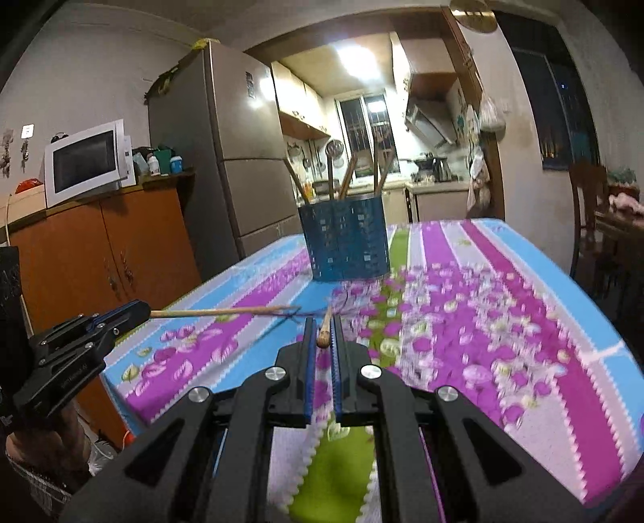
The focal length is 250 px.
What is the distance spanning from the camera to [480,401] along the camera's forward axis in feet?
0.479

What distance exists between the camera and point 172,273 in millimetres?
937

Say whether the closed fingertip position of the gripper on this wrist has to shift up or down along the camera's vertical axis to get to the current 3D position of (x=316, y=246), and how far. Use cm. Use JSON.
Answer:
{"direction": "up", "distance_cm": 7.2}

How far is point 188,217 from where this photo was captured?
1118 millimetres

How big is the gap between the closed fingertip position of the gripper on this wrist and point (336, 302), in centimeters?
23.9

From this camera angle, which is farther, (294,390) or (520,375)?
(520,375)

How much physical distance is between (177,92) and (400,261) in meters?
1.371

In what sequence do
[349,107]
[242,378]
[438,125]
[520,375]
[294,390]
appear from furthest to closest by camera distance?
[349,107] > [438,125] > [242,378] > [520,375] > [294,390]

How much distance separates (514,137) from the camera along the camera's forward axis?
1.028 m

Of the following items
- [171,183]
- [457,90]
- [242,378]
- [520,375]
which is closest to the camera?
[520,375]

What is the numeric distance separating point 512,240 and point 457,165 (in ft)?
6.841

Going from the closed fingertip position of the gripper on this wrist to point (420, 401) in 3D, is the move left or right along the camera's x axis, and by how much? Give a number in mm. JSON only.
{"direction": "right", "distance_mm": 31}

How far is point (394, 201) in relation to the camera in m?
3.009

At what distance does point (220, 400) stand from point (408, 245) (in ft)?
1.794

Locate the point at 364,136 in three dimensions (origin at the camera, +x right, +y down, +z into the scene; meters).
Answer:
(0.613, -1.953, 3.341)

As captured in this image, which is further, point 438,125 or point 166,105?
point 438,125

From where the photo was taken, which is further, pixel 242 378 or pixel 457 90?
pixel 457 90

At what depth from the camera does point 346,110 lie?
3226 mm

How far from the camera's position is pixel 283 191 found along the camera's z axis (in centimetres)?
136.6

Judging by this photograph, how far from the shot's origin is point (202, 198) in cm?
104.4

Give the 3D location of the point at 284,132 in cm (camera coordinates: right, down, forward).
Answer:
(-46.5, -157.0, 257.7)

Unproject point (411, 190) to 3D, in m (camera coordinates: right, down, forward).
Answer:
(0.647, -0.561, 1.685)

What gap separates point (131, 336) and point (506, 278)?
2.216 ft

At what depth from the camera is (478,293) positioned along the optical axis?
0.959ft

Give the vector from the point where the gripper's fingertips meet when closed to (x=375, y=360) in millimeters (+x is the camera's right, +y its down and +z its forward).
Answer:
(51, 58, 102)

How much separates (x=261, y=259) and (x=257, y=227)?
1.614 feet

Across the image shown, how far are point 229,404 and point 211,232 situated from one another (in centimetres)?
116.1
